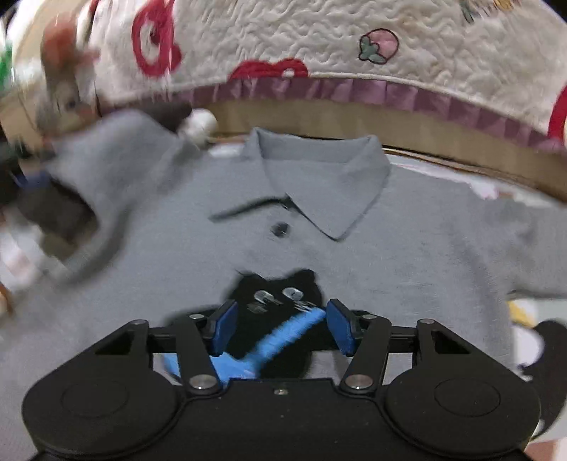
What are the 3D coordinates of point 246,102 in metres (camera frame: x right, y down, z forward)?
(-0.088, -0.315, 0.511)

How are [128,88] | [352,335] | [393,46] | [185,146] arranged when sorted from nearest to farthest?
[352,335], [393,46], [185,146], [128,88]

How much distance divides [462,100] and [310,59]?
0.276 meters

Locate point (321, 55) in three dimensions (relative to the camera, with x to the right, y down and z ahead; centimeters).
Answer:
(6.1, -34.0, 37.7)

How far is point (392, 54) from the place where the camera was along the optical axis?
12.71 inches

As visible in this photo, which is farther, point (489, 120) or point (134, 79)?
point (134, 79)

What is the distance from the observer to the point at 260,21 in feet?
1.182

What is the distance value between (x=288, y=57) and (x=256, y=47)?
0.237ft

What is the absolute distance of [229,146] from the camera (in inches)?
21.17

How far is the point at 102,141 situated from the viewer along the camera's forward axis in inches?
12.38

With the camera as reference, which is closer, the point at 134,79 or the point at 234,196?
the point at 234,196

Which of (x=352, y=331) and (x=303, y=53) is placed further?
(x=303, y=53)

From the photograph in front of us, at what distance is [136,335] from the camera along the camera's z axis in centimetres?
7.7

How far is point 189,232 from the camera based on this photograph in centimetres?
34.0

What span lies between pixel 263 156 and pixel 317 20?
0.274m

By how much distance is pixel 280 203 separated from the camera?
355mm

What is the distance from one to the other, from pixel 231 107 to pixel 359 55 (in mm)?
313

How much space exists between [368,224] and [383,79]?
0.890 ft

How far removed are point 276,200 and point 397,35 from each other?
1.115 ft

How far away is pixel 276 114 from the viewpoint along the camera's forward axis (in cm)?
50.4

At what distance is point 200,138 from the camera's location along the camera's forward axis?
18.95 inches

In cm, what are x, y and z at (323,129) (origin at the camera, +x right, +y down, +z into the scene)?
(7.3, -23.6, 48.9)

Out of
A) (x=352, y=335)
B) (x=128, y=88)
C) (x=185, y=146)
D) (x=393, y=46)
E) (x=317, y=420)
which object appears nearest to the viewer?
(x=317, y=420)
